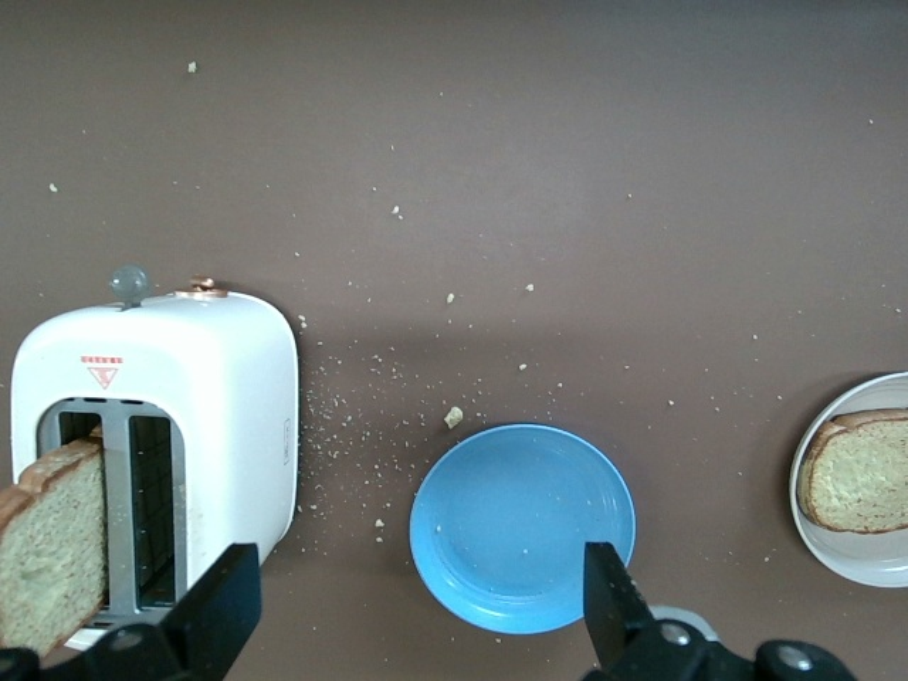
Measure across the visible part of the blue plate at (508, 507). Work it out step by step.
Actual span: about 19.7 cm
Edge pixels: (448, 609), (590, 445)
Apparent span = sqrt((590 - 448)^2 + (609 - 445)^2) = 217 px
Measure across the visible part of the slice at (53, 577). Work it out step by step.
Actual span: about 11.0 cm
Edge pixels: (53, 451), (53, 647)
Apparent span = 647 - 451 = 196 px
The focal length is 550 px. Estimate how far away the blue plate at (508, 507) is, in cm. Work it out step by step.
Distance from the camera = focal length * actual span / apparent span = 550 * 19.7 / 217 = 49.9 cm
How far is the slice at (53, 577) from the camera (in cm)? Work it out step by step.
Distance from the camera = focal length * actual span / apparent span = 550 * 11.0 / 196 = 30.9 cm
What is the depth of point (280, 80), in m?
0.445
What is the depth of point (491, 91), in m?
0.447
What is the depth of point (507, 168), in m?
0.457
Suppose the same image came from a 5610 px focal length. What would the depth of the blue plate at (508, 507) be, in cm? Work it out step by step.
Distance from the camera = focal length * actual span / apparent span = 5610 * 19.7 / 217 = 509.3 cm
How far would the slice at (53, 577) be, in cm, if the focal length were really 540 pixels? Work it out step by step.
Distance from the camera = focal length * actual span / apparent span = 540 * 11.0 / 196 = 30.3 cm
